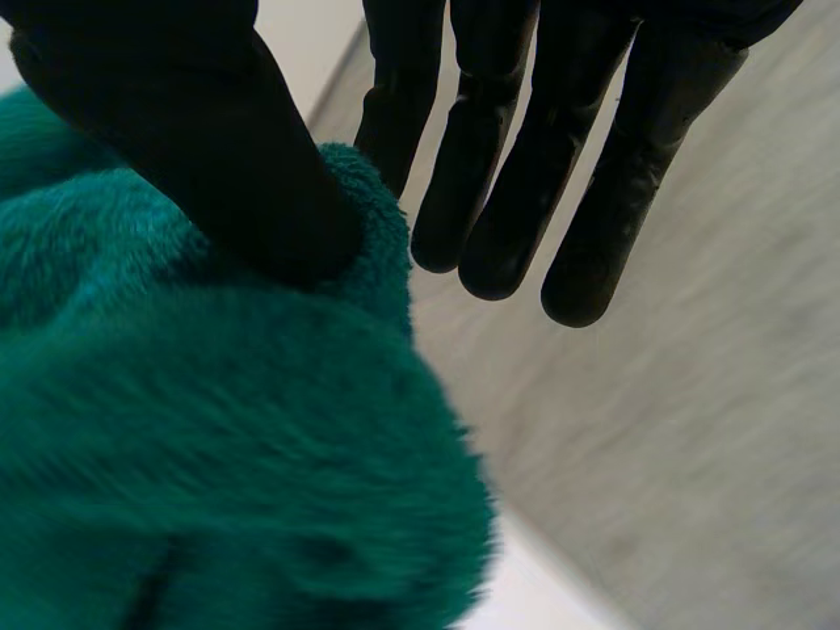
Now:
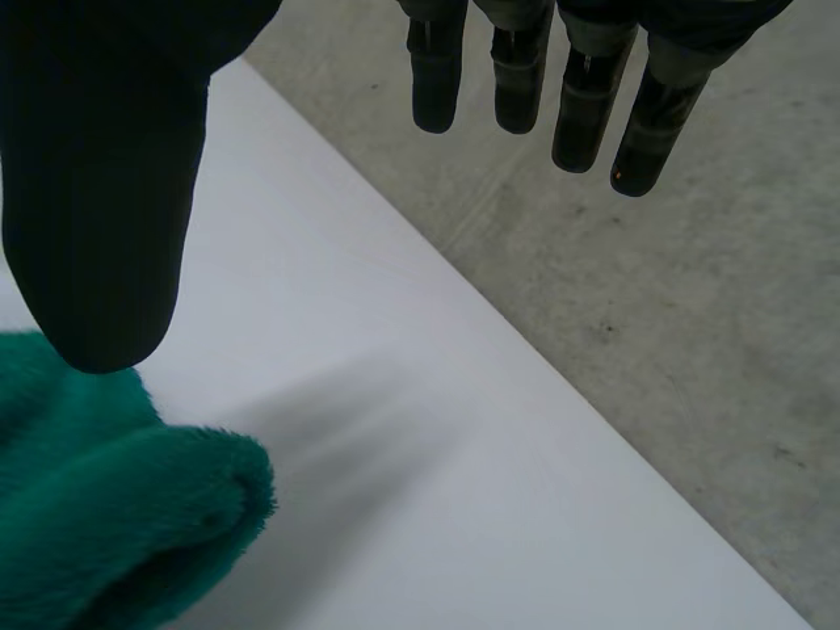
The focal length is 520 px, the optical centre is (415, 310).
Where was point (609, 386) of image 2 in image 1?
[661, 588]
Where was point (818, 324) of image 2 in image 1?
out of view
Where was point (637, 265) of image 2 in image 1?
[666, 466]
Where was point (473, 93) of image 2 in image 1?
[499, 318]
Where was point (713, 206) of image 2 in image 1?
[725, 412]
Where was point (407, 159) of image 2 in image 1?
[445, 372]
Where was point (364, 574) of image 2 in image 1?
out of view
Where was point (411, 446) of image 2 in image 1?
out of view
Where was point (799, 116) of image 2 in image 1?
[781, 335]
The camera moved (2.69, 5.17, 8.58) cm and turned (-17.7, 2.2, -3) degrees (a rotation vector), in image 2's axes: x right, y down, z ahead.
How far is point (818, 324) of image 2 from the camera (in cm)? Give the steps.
Same point in image 1: out of view, so can't triangulate
Depth by eye ≈ 47.7 cm
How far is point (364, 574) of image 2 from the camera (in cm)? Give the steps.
Same point in image 1: out of view, so can't triangulate
Depth by eye ≈ 26.8 cm
